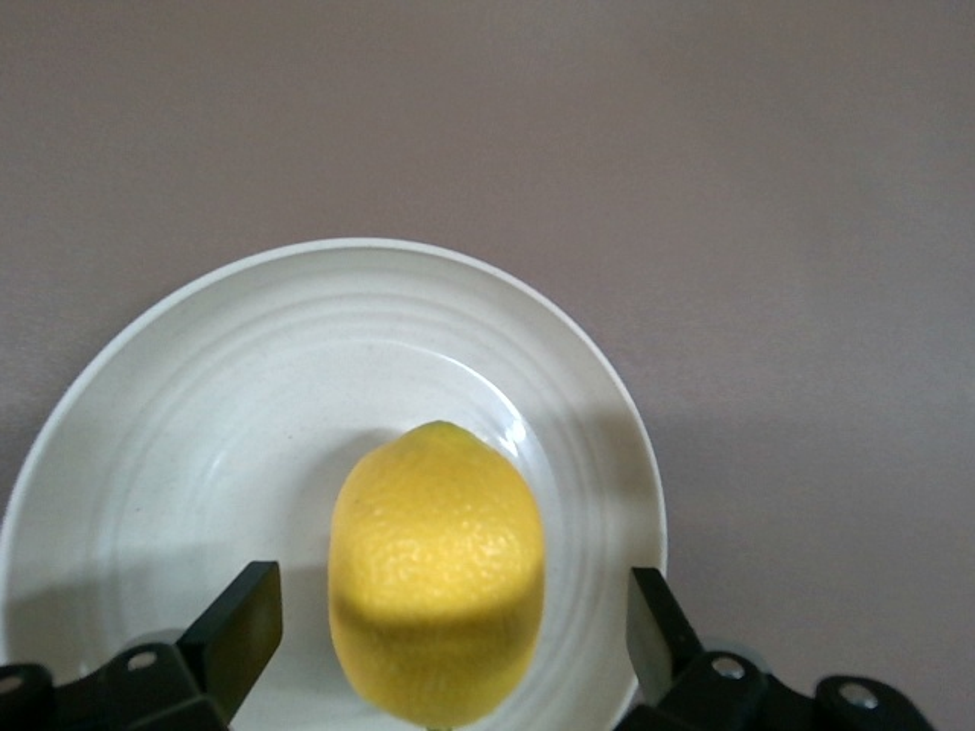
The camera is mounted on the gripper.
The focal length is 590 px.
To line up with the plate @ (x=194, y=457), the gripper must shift left.
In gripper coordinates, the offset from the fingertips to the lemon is 0.3 cm left, 2.4 cm up and 2.1 cm back.
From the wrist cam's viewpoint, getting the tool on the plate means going up.
